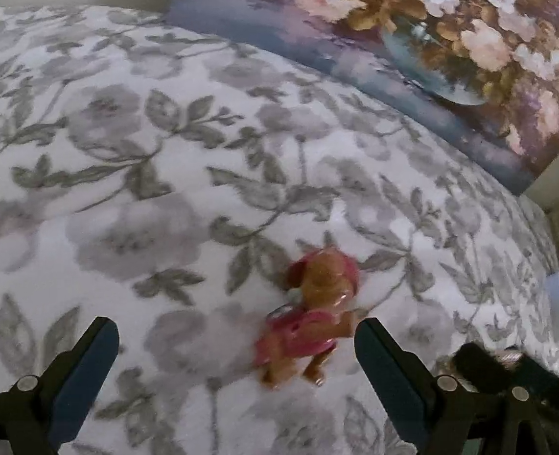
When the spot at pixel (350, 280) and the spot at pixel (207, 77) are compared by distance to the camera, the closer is the spot at pixel (350, 280).
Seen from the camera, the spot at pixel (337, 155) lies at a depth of ten inches.
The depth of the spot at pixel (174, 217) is seven inches.
